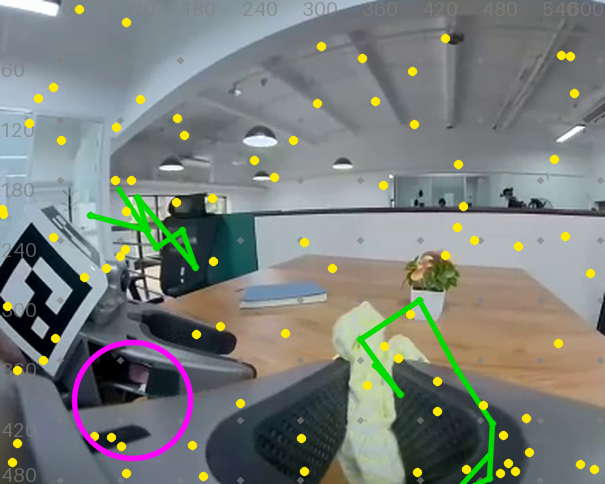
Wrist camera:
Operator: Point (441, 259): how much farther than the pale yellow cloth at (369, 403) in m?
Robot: Approximately 0.312 meters
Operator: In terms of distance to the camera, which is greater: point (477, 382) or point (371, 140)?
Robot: Point (371, 140)
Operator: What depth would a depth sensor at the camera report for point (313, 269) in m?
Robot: Approximately 0.926 meters
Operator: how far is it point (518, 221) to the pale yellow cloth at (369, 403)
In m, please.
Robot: Approximately 1.007 meters
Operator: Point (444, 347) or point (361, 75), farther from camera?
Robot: Point (361, 75)
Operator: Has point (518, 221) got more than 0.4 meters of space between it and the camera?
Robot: Yes
